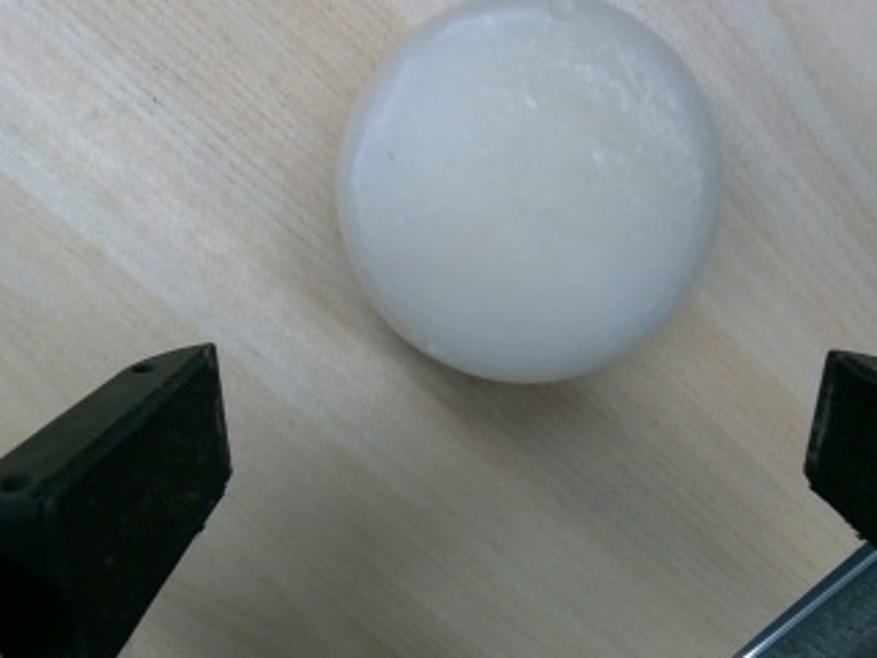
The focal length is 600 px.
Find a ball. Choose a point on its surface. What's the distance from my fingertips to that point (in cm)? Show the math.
Where the fingertips would meet: pixel (509, 363), depth ≈ 11.2 cm
Ball: pixel (530, 187), depth ≈ 9.4 cm
Forward = object depth - fingertip depth = 9.4 - 11.2 = -1.8 cm
Right of the fingertips ≈ 0.2 cm
Down from the fingertips ≈ -2.9 cm
Distance = sqrt(forward^2 + right^2 + down^2) = sqrt((-1.8)^2 + 0.2^2 + (-2.9)^2) = 3.4 cm
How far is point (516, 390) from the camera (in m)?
0.142
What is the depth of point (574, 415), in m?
0.144
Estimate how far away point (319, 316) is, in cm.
13.8
